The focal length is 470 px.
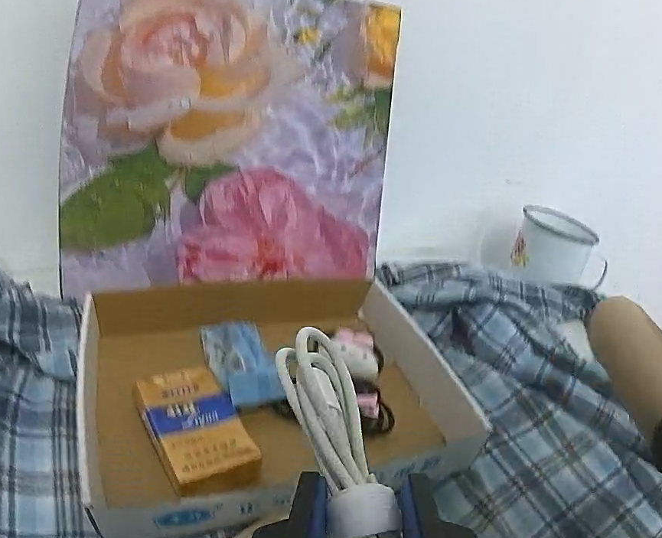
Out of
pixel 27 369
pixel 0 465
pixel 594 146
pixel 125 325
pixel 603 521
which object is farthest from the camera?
pixel 594 146

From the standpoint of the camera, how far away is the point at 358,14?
0.403 meters

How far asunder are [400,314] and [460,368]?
7.4 cm

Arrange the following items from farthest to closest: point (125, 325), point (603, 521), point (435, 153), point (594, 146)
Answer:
point (594, 146)
point (435, 153)
point (125, 325)
point (603, 521)

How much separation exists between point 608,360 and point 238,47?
1.243 ft

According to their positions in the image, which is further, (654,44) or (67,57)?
(654,44)

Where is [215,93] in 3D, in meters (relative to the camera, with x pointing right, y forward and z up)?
(-0.100, 0.382, 0.155)

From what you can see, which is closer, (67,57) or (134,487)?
(134,487)

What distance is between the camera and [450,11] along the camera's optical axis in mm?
478

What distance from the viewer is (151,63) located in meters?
0.360

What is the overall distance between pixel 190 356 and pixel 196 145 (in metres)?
0.180

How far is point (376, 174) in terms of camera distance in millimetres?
440

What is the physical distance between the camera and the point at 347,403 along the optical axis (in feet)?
0.413

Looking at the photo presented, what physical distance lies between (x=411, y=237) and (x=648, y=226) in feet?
1.737

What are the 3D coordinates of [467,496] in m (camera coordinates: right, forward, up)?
(0.087, 0.264, -0.142)

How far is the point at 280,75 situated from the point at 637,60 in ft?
1.902

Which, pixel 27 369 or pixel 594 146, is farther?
pixel 594 146

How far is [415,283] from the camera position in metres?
0.489

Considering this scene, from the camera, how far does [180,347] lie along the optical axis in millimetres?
338

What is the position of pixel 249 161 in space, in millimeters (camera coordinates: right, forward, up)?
(-72, 404, 96)

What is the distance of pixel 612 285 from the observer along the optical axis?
0.794 meters

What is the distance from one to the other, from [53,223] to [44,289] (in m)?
0.069

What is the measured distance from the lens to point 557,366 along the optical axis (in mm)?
382
